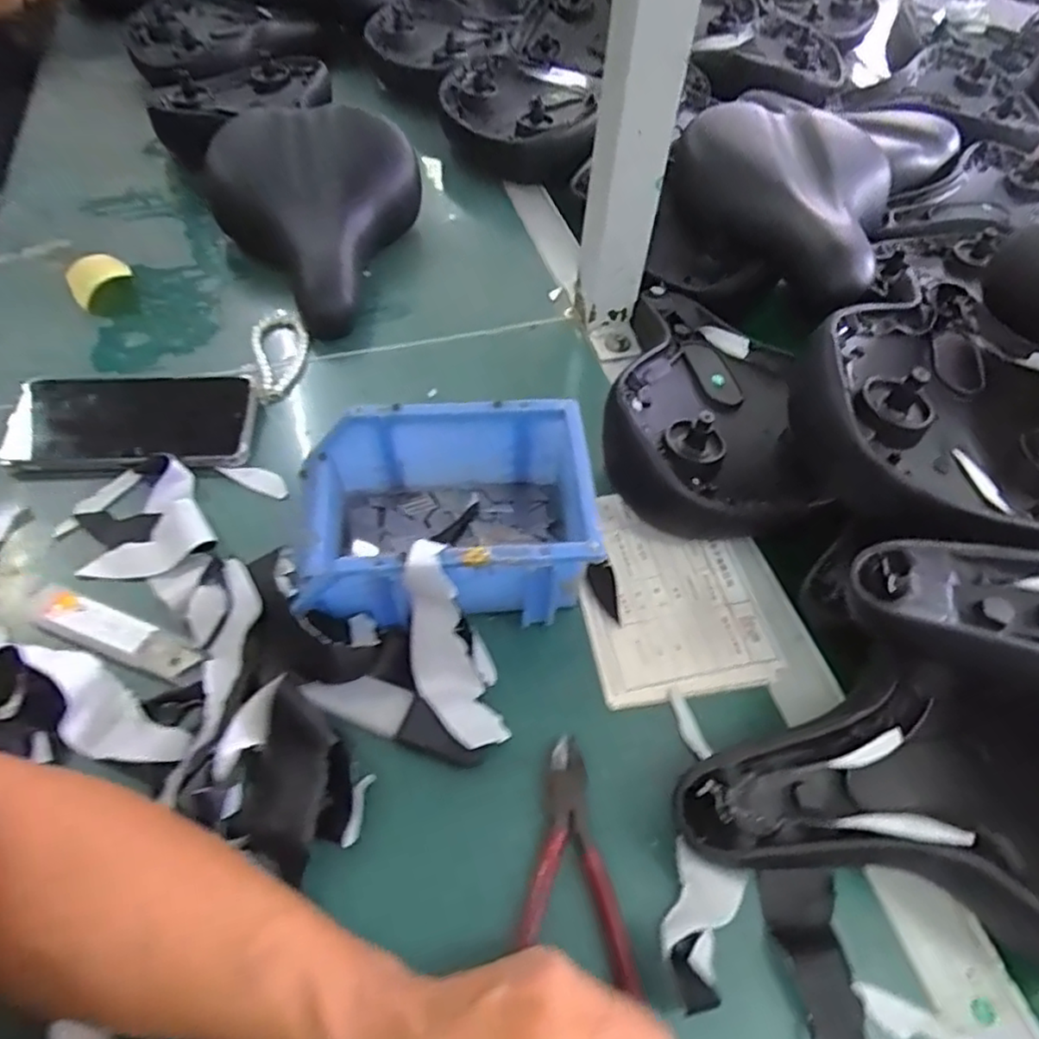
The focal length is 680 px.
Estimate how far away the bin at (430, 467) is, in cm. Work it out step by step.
Opposite edges: (302, 512), (598, 514)
True span ≈ 17.9 cm
Span in the image = √((598 - 302)² + (514 - 512)²) = 296 px
Depth = focal length × true span / span in the image = 680 × 17.9 / 296 = 41.1 cm
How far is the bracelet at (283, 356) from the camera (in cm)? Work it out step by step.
Opposite edges: (276, 310), (287, 396)
True span ≈ 6.9 cm
Span in the image = √((287 - 276)² + (396 - 310)²) = 87 px
Depth = focal length × true span / span in the image = 680 × 6.9 / 87 = 53.9 cm
